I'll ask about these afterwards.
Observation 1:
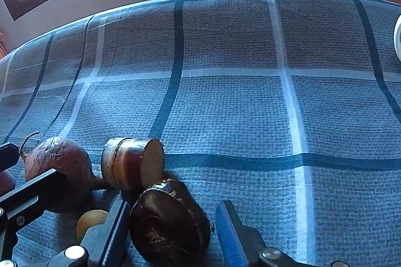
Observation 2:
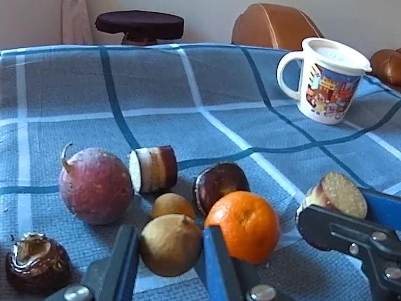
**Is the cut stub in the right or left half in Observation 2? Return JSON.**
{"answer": "right"}

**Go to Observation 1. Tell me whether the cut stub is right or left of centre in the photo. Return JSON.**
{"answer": "left"}

